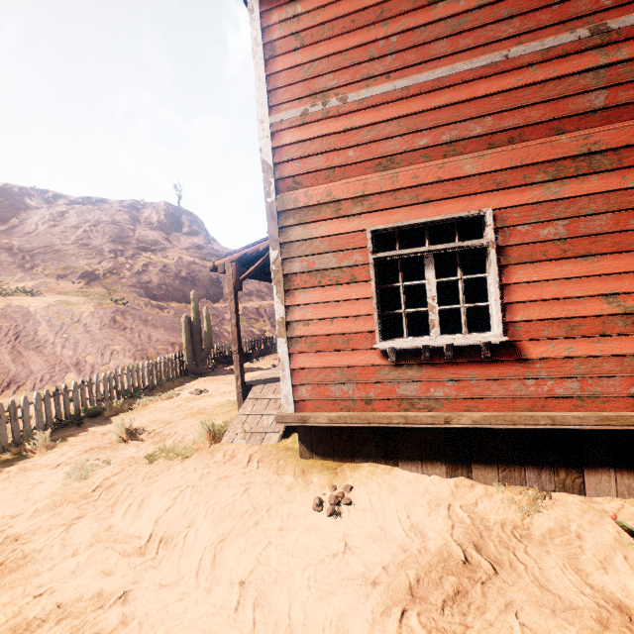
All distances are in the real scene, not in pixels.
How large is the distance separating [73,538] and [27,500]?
1.35 metres

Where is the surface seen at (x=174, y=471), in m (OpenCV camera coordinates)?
(-1.98, 2.15, 4.42)

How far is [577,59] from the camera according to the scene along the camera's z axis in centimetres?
335

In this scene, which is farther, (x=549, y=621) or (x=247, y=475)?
(x=247, y=475)

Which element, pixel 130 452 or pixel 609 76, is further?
pixel 130 452

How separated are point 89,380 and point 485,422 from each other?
884cm

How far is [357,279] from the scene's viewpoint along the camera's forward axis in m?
4.04

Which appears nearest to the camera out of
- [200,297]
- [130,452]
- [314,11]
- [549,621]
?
[549,621]

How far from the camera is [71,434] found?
21.5ft

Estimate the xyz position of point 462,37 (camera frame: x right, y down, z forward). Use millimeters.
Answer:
(1669, -3219, 3646)

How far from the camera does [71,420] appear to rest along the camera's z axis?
276 inches

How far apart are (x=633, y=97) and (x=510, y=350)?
9.26ft

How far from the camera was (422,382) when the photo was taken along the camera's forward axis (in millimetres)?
3867

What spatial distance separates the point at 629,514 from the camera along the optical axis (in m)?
3.16

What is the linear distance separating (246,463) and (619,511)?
13.9ft

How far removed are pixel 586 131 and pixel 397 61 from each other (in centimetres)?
224

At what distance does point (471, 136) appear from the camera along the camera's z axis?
3.63m

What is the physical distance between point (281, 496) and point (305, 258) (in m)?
2.95

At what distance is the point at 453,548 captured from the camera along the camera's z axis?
2904 millimetres

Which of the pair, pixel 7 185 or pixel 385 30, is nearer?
pixel 385 30

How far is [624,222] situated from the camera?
327 centimetres

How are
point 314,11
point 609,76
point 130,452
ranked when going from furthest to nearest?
point 130,452
point 314,11
point 609,76

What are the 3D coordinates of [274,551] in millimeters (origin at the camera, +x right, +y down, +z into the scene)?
(-405, 2255, 3051)
